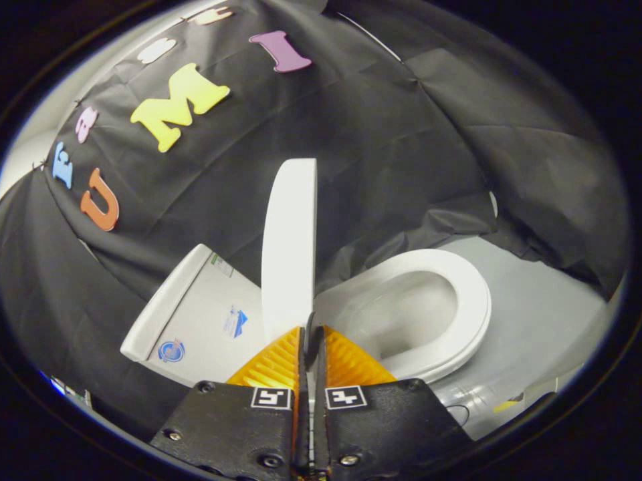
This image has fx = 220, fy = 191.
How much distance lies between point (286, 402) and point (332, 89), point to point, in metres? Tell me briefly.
Close to 1.002m.
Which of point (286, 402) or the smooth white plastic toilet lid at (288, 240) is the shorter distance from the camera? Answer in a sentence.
The closer one is point (286, 402).
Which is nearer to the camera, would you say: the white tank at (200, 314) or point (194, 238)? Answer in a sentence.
The white tank at (200, 314) is closest.
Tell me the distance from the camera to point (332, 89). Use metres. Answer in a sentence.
That's 0.675m.
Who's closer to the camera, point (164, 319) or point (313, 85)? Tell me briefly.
Going with point (164, 319).
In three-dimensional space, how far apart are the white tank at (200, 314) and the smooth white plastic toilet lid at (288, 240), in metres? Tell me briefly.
Around 0.341m, point to point.
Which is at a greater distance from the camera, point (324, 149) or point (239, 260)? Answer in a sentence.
It would be point (239, 260).
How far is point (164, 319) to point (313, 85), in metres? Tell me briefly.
~0.995m
